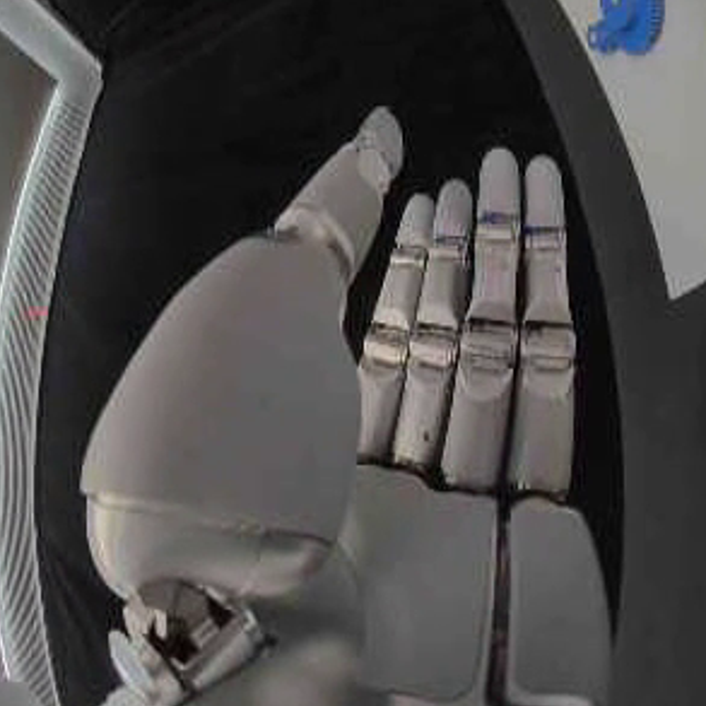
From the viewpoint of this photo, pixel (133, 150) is 97.1 centimeters away.
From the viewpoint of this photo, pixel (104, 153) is 104.6 centimeters away.
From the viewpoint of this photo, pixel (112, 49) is 110.5 centimeters away.
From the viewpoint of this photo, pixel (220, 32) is 86.2 centimeters away.
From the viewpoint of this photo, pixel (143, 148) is 95.3 centimeters away.
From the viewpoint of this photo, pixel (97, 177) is 105.1 centimeters away.
